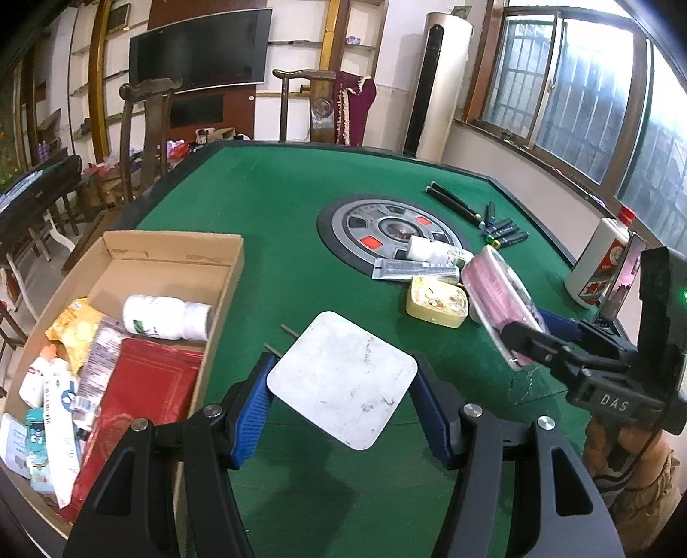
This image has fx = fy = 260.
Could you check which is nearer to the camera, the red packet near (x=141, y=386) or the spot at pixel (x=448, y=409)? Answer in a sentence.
Measured from the camera, the closer of the red packet near (x=141, y=386) and the spot at pixel (x=448, y=409) is the spot at pixel (x=448, y=409).
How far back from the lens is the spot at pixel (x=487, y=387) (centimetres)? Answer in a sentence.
The depth of the spot at pixel (x=487, y=387) is 20.0 cm.
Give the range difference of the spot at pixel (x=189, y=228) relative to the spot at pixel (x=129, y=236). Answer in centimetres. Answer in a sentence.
How much farther the spot at pixel (x=189, y=228) is than the spot at pixel (x=129, y=236) from the camera: 8.3 cm.
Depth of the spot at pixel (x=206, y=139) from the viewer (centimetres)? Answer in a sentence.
The spot at pixel (x=206, y=139) sits 174.4 cm from the camera.
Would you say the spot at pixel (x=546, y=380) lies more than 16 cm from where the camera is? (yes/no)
Yes
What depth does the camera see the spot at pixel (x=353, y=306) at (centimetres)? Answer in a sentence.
The picture puts the spot at pixel (x=353, y=306) at a depth of 25.2 cm.
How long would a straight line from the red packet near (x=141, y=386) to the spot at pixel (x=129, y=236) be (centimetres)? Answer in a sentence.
The estimated distance from the spot at pixel (x=129, y=236) to the red packet near (x=141, y=386) is 19.4 cm.
